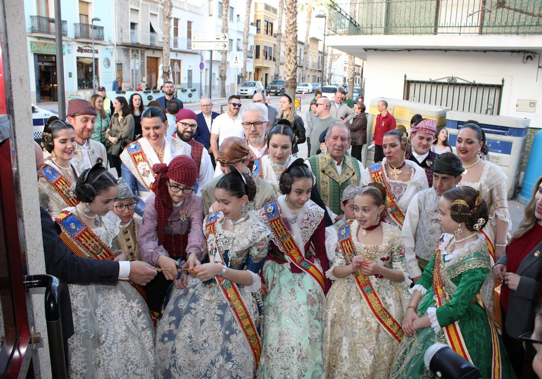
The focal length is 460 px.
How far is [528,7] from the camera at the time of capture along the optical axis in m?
11.7

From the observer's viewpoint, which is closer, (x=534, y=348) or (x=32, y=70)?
(x=534, y=348)

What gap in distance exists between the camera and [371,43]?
44.7ft

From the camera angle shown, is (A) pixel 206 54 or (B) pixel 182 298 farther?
(A) pixel 206 54

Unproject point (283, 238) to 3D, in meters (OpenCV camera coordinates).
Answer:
(0.10, 0.38, 3.54)

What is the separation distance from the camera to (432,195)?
12.8 ft

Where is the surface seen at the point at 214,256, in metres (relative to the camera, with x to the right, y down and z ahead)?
(-0.42, 0.50, 3.39)

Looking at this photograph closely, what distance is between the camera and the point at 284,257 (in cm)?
356

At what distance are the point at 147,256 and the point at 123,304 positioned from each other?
0.39 m

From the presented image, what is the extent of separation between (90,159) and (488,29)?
37.3ft

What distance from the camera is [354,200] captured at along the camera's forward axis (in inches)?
137

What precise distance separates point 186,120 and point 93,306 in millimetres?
3177

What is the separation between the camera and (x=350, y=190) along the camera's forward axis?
4008 mm

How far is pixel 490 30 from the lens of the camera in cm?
1218

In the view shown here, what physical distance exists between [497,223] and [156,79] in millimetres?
42813

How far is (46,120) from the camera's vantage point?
11.1 metres

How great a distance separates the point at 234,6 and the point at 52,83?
95.7ft

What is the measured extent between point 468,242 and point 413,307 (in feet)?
2.00

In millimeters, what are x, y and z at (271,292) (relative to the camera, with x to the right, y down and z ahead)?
(5, 778, 3447)

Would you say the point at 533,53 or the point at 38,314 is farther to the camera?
the point at 533,53

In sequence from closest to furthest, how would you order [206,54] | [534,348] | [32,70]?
[534,348], [32,70], [206,54]

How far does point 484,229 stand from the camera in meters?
4.19

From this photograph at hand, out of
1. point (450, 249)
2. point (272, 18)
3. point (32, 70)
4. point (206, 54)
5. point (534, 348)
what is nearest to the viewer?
point (534, 348)
